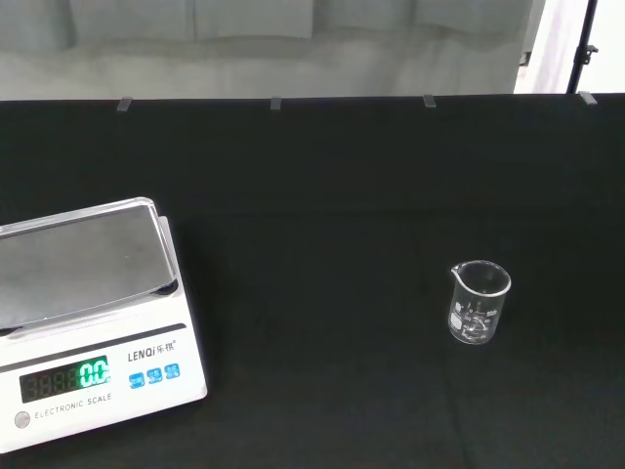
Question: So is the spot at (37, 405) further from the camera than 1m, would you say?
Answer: no

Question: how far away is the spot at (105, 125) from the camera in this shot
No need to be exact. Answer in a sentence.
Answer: That's 0.96m.

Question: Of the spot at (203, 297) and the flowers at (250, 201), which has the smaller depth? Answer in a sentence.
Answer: I can't spot any flowers.

